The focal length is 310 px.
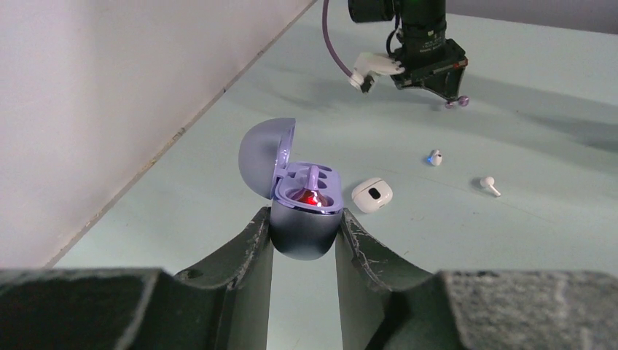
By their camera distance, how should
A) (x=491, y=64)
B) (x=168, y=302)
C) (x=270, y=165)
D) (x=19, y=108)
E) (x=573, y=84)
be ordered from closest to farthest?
(x=168, y=302), (x=270, y=165), (x=19, y=108), (x=573, y=84), (x=491, y=64)

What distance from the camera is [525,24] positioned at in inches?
24.55

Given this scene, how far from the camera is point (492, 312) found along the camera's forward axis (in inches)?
1.22

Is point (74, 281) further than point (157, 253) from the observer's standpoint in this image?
No

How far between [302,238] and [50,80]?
492 mm

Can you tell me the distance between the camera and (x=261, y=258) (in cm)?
8.7

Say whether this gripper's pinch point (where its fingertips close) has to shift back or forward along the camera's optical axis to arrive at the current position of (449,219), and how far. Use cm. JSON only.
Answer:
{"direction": "forward", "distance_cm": 26.9}

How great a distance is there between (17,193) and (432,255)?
0.571m

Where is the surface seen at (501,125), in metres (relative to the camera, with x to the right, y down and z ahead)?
(0.300, -0.078, 0.490)

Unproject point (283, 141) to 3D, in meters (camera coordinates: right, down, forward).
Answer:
(-0.010, -0.013, 0.118)

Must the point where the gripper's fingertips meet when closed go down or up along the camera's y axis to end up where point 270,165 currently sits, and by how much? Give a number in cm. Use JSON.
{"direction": "up", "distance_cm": 2.3}

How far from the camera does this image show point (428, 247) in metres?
0.402

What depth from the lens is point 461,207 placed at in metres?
0.425

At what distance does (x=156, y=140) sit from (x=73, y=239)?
214 millimetres

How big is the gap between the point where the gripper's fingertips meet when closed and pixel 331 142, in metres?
0.390

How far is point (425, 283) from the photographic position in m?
0.033

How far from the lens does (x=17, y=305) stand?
32 millimetres

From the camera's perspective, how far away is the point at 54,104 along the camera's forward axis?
1.431 feet

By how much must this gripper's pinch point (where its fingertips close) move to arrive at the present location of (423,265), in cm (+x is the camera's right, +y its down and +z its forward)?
(14.1, 9.3, 24.1)

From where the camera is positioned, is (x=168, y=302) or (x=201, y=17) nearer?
(x=168, y=302)

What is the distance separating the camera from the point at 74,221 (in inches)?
20.21

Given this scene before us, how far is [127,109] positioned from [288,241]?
537 mm

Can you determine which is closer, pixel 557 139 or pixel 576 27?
pixel 557 139

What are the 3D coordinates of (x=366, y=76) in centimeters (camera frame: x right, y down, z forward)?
(8.0, -14.4, 45.8)

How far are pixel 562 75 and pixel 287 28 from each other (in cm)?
57.5

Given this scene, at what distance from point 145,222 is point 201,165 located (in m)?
0.128

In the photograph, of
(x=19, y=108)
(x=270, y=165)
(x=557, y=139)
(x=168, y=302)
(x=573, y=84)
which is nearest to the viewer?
(x=168, y=302)
